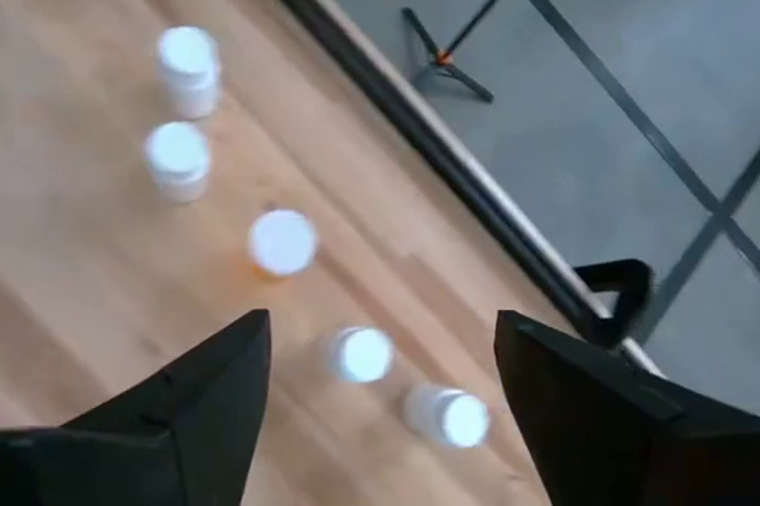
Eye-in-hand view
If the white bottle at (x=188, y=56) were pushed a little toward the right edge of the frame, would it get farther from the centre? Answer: no
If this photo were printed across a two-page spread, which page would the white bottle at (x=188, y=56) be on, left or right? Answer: left
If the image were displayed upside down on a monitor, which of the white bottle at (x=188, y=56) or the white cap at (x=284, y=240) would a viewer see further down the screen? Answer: the white bottle
